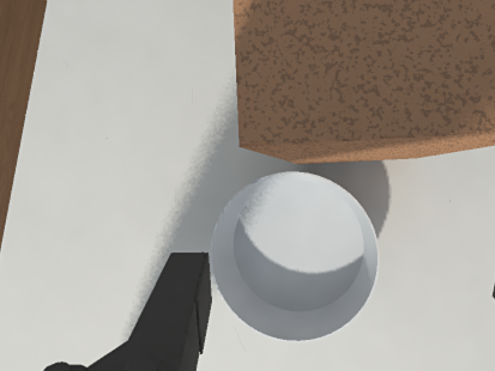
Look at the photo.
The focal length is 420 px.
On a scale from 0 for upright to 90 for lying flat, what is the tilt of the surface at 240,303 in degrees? 6
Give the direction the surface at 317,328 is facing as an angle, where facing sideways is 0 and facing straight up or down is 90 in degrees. 6
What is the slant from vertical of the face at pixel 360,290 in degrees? 7
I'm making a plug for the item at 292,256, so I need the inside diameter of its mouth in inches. 5.0
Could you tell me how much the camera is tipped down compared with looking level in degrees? 79
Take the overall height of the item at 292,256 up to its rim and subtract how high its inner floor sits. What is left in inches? 2.0
